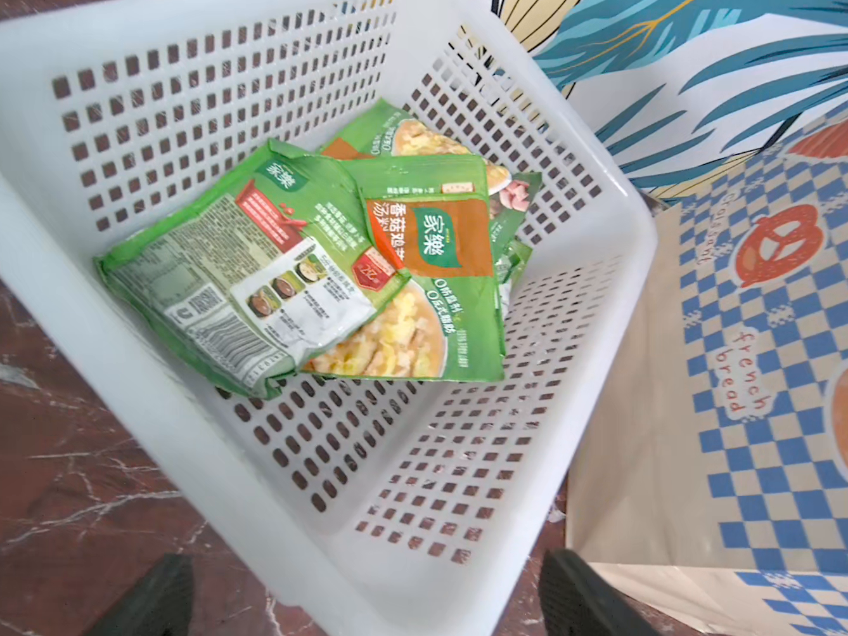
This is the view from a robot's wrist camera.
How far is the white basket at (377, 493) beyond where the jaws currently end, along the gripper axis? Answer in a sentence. The forward distance from the fingertips along the gripper's axis to the white basket at (377, 493) is 11.4cm.
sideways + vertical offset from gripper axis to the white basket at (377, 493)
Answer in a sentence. In the end effector's frame, pointing the fingers straight at the white basket at (377, 493) calls for a shift of 0.6cm right and 10.0cm down.
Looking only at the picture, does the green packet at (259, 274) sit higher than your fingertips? Yes.
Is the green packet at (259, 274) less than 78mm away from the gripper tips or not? No
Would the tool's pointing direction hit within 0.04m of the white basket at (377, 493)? No
